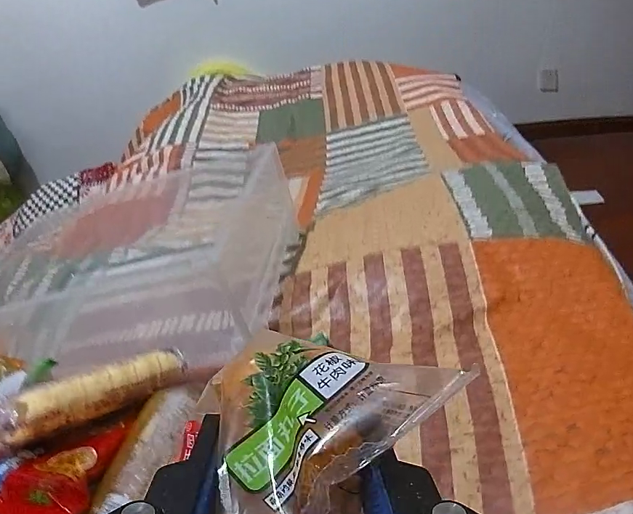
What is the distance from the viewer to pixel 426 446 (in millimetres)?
173

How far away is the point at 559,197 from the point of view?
0.307m

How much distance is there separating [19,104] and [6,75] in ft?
0.472

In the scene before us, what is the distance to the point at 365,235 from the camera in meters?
0.310

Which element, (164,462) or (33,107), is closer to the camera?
(164,462)

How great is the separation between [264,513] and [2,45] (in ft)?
6.451

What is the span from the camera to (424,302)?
0.251 metres

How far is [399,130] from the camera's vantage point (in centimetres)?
59.5

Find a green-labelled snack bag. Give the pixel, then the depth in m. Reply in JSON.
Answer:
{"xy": [301, 443], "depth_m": 0.092}

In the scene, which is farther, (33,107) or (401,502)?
(33,107)

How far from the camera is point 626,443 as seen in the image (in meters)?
0.147

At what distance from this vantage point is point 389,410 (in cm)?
10.0

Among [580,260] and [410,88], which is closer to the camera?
[580,260]

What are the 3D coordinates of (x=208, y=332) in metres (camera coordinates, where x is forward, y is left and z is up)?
(0.234, 0.058, -0.040)

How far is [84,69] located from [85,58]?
0.045m

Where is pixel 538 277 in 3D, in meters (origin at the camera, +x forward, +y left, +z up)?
(0.249, -0.134, -0.009)

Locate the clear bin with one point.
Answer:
(155, 268)

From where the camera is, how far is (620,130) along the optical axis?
1.617 m

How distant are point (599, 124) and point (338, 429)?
2.055m
